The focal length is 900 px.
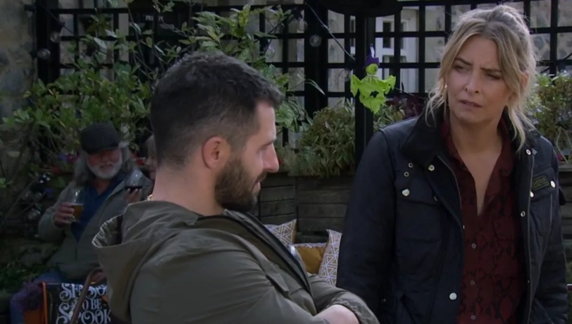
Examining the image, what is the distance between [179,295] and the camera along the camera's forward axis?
4.59 ft

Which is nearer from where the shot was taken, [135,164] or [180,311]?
[180,311]

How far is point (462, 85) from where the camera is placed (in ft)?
7.70

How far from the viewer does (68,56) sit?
6074mm

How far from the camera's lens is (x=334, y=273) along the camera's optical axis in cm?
442

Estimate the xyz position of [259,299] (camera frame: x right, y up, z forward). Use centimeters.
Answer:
(-4, -22, 142)

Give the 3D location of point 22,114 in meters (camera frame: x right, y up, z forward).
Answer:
(-1.58, 0.28, 5.37)

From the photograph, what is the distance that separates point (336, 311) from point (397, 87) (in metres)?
3.96

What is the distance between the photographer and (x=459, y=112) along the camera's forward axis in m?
2.37

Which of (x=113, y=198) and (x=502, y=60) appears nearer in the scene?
(x=502, y=60)

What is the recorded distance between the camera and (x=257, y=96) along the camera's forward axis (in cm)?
159

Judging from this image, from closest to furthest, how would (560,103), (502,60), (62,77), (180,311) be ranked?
(180,311) → (502,60) → (560,103) → (62,77)

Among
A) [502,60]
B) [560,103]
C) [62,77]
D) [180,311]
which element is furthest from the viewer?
[62,77]

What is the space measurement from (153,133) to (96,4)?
446 cm

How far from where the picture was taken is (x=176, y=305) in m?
1.40

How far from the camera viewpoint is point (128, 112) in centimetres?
535

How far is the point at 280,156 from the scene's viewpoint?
4.99 metres

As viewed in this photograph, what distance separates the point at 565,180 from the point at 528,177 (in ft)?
7.45

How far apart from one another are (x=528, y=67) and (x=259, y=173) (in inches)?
43.1

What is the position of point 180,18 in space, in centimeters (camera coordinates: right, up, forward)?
(-67, 92, 573)

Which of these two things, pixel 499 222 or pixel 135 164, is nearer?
pixel 499 222

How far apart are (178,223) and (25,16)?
190 inches

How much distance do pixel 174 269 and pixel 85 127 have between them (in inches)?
160
